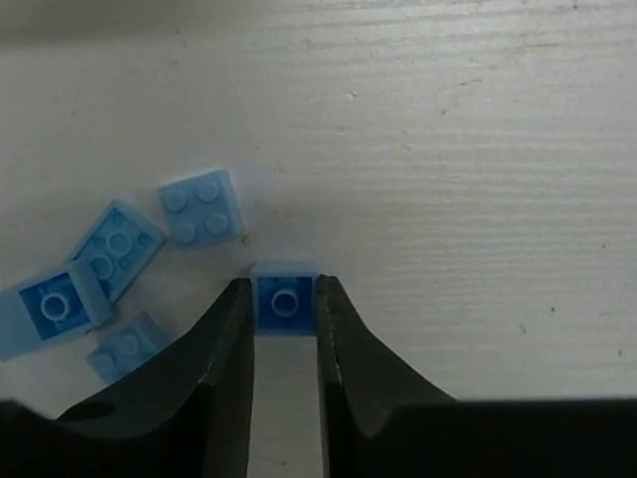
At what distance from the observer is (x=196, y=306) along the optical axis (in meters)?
0.157

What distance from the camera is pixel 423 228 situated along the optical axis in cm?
15.4

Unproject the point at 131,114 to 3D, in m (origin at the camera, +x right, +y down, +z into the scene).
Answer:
(-0.046, -0.031, 0.149)

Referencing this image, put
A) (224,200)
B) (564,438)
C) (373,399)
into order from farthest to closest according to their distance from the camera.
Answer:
1. (224,200)
2. (373,399)
3. (564,438)

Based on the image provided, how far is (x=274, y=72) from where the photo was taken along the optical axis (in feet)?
0.483

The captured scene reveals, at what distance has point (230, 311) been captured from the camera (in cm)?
11.9

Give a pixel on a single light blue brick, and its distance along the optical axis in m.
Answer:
(283,298), 0.151 m

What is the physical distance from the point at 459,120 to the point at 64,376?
0.395 feet

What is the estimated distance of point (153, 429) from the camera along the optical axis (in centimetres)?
6.2

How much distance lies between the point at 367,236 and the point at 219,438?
0.267ft

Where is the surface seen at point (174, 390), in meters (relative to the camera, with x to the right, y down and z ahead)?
(-0.019, 0.020, 0.083)

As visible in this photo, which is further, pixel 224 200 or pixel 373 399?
pixel 224 200

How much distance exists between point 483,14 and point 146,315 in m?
0.111

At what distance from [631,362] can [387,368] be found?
100 millimetres

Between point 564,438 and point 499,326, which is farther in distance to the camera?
point 499,326

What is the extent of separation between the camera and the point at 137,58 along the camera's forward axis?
0.481 feet

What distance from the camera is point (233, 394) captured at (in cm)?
9.7

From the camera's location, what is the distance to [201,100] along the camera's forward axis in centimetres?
14.8
